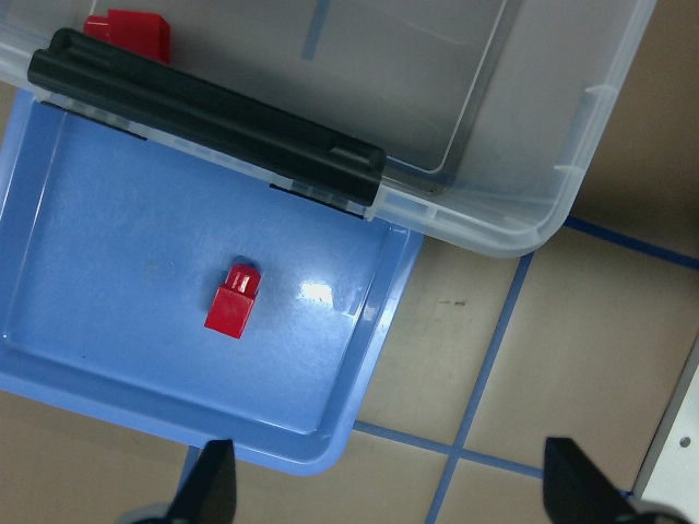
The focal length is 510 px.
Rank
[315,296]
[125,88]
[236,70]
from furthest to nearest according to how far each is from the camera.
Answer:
[315,296], [236,70], [125,88]

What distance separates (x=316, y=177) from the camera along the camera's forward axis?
0.846 ft

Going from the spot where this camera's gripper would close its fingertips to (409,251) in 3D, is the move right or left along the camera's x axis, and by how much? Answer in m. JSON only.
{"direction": "right", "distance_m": 0.034}

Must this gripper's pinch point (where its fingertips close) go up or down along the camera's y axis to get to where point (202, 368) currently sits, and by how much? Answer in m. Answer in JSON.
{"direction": "down", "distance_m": 0.036}

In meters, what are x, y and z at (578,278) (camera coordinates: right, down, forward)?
(0.206, 0.016, 0.464)

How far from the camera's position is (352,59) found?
415 mm

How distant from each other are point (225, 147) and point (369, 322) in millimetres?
231

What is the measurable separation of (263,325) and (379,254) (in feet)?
0.394

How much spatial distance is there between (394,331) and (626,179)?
0.249 meters

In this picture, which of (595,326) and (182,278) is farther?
(595,326)

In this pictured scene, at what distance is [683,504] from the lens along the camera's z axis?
507mm

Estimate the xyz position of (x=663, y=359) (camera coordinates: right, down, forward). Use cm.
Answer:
(29.8, 9.5, 48.5)

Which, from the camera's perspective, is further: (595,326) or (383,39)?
(595,326)

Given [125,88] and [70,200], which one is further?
[70,200]

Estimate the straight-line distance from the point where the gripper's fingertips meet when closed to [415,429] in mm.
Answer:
333

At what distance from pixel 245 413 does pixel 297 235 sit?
0.554 ft

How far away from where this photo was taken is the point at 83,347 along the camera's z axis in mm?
437

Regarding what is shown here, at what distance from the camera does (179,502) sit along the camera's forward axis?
112 mm

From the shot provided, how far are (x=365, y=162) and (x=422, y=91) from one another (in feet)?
0.634

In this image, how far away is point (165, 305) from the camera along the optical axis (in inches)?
17.19

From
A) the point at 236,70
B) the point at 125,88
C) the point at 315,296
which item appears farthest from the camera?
the point at 315,296

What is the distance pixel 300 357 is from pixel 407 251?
0.448 ft

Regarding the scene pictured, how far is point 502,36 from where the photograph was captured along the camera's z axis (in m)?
0.422

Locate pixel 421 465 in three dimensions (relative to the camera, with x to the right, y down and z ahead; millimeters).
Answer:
(64, 195, 482)

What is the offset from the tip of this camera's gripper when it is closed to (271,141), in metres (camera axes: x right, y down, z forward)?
(-0.053, -0.119, 0.093)

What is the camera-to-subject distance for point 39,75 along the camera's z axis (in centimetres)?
24.2

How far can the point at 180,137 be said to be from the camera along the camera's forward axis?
0.254m
